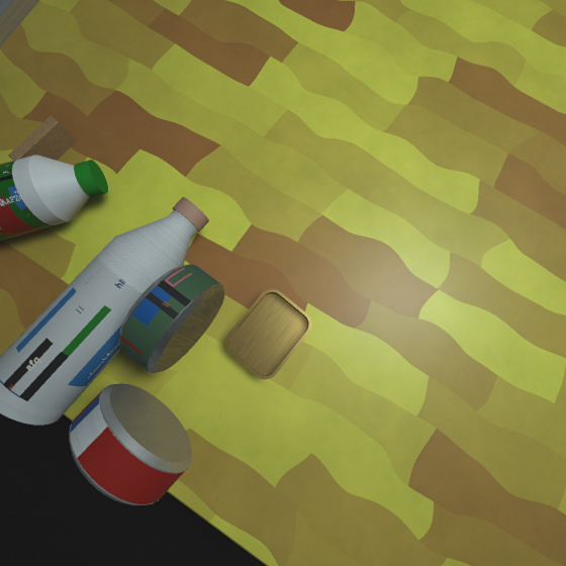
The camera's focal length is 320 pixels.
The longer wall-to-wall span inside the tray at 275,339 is 65 mm.
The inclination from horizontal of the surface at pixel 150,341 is 24°.
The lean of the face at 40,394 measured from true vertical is 50°.
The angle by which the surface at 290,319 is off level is 0°.
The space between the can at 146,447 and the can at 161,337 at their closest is 22 mm.
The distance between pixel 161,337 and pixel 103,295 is 64 mm.
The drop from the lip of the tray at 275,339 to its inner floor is 8 mm.
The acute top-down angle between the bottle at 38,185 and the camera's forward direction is 70°.
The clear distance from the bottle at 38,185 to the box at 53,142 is 7 mm.
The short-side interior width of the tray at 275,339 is 50 mm.
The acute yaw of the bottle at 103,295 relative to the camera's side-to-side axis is 51°.
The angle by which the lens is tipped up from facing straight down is 11°.
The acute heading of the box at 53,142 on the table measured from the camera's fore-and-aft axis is 36°.
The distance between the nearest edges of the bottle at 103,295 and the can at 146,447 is 17 mm.
